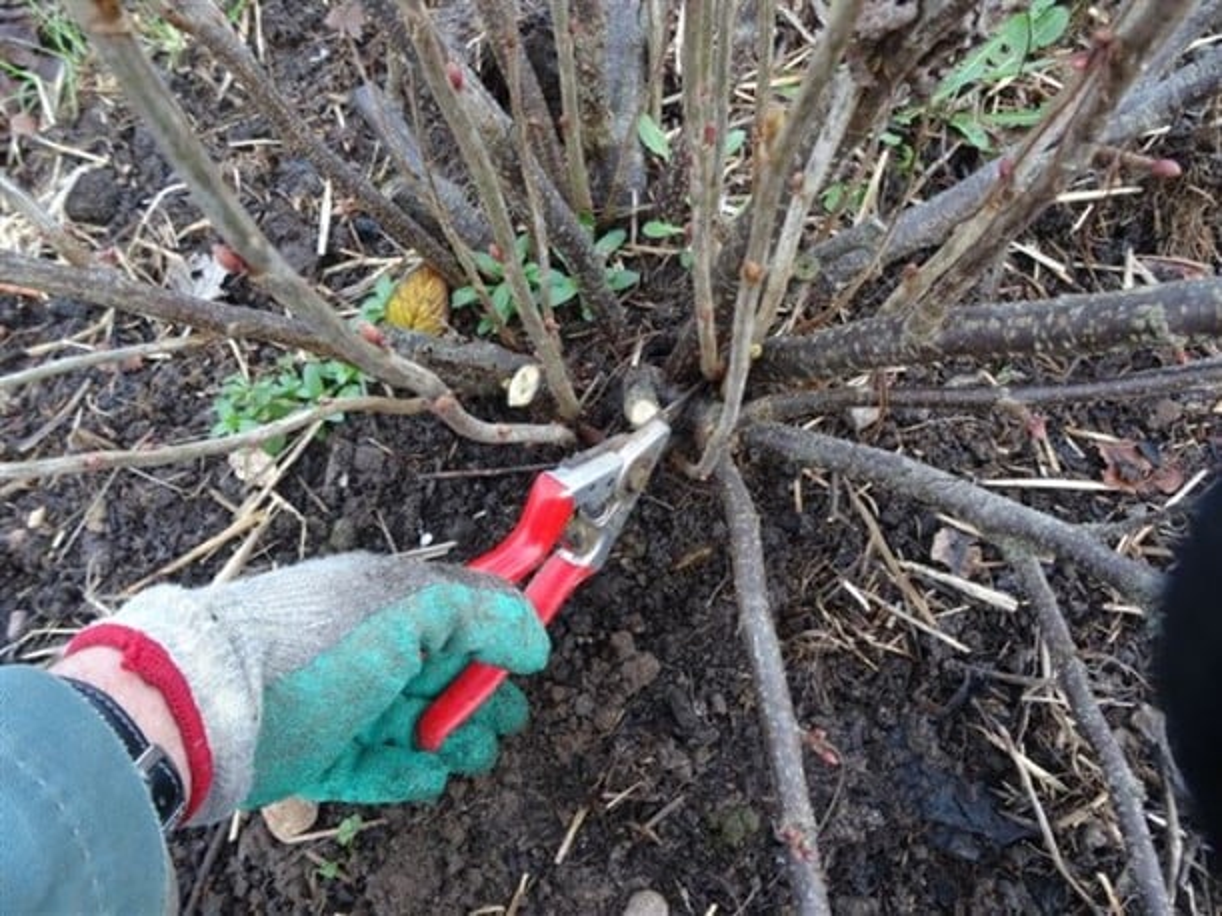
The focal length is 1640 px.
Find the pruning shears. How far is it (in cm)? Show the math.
Position in the image: (557, 549)
Edges: (421, 745), (661, 413)
Span in pixels = √((661 - 421)² + (745 - 413)²) = 410 px
Physical span ≈ 19.9 cm
Distance = focal length · physical span / span in pixels = 1640 · 19.9 / 410 = 79.6 cm
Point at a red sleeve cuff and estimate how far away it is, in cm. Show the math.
Position in the image: (167, 687)
Edges: (113, 625), (211, 787)
Span in pixels = √((211 - 113)² + (787 - 625)²) = 189 px
Physical span ≈ 8.3 cm
Distance = focal length · physical span / span in pixels = 1640 · 8.3 / 189 = 72.0 cm
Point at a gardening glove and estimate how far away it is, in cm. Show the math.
Position in the image: (325, 675)
Edges: (69, 651), (545, 663)
Span in pixels = √((545 - 69)² + (663 - 651)²) = 476 px
Physical span ≈ 22.1 cm
Distance = focal length · physical span / span in pixels = 1640 · 22.1 / 476 = 76.1 cm
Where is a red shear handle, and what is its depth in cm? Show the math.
Position in the image: (489, 675)
Edges: (421, 747), (573, 563)
Span in pixels = √((573 - 421)² + (747 - 563)²) = 239 px
Physical span ≈ 11.7 cm
Distance = focal length · physical span / span in pixels = 1640 · 11.7 / 239 = 80.3 cm
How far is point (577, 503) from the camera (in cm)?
77.5
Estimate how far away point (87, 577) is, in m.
0.912
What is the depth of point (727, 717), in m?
0.863
